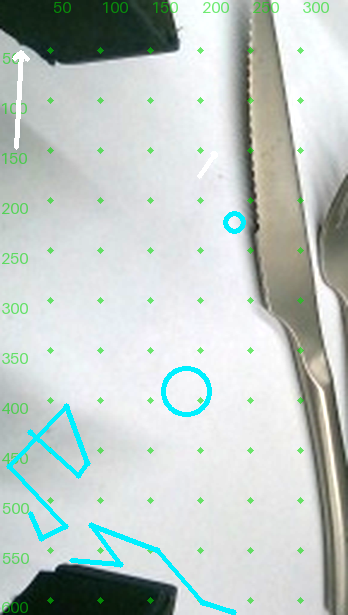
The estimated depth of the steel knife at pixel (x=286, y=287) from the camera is 16.6 centimeters.
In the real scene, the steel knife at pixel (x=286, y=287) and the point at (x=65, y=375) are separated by 7.5 centimeters, point to point.
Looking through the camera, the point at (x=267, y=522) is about 18.6 centimeters away.
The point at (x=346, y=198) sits 16.8 centimeters from the camera.
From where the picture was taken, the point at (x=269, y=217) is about 15.6 centimeters away.
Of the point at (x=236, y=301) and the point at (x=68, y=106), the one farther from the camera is the point at (x=236, y=301).
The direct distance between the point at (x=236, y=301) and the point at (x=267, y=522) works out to 8.2 centimeters.
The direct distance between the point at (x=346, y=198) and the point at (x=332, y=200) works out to 0.9 centimeters.
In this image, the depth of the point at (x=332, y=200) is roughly 17.7 centimeters.
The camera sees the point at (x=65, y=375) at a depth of 13.2 centimeters.
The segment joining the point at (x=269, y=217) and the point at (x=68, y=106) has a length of 6.8 centimeters.
